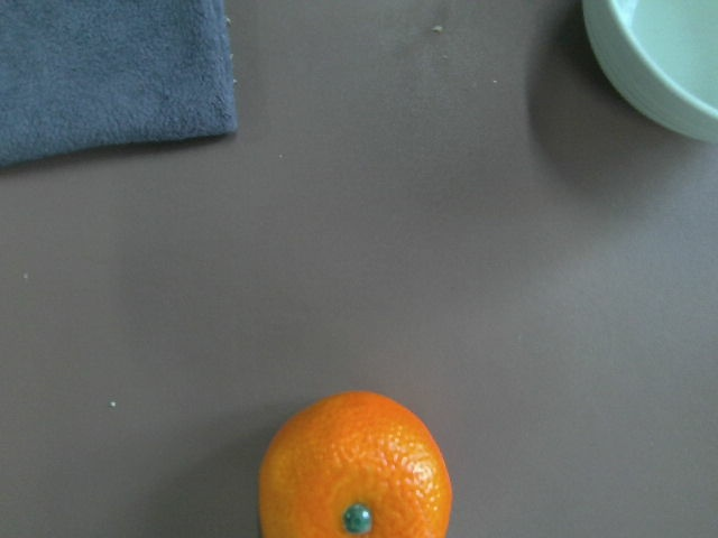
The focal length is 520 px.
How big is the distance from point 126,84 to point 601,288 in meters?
0.227

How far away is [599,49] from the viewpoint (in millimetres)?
204

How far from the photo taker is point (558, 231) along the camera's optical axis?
23.3 cm

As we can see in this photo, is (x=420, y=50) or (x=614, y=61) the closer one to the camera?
(x=614, y=61)

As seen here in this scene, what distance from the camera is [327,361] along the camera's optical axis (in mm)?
228

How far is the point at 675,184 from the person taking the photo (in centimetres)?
23.4

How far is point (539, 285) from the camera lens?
0.757 ft

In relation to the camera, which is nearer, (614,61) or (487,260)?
(614,61)

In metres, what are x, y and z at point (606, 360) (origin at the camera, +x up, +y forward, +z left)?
(-0.041, 0.228, -0.108)

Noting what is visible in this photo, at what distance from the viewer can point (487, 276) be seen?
231 millimetres

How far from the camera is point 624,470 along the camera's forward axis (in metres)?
0.225

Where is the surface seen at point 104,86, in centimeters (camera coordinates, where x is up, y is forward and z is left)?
(7.8, 22.4, 11.0)

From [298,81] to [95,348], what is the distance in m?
0.150

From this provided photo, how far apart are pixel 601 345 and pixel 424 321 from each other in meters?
0.079

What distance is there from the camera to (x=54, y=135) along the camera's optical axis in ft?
0.727

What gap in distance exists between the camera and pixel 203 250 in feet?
0.759

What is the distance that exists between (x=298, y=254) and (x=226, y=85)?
0.264 ft

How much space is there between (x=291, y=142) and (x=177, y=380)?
0.383 feet

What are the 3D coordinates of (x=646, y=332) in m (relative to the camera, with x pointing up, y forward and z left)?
(-0.029, 0.229, -0.127)

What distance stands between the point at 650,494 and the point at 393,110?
20.4 centimetres
